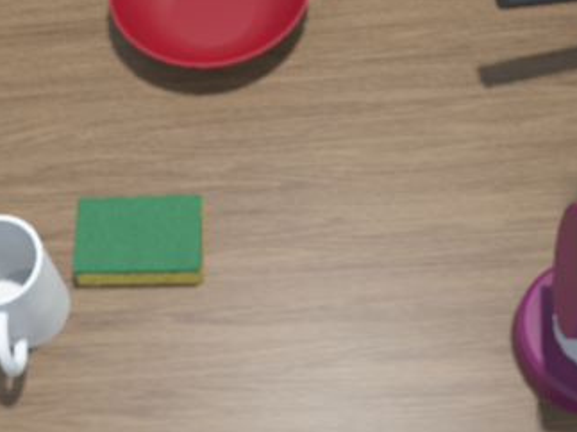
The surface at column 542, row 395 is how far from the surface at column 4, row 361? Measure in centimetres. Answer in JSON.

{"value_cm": 39}

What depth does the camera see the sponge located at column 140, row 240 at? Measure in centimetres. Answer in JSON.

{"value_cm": 76}

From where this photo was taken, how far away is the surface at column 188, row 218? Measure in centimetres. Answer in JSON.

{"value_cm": 77}

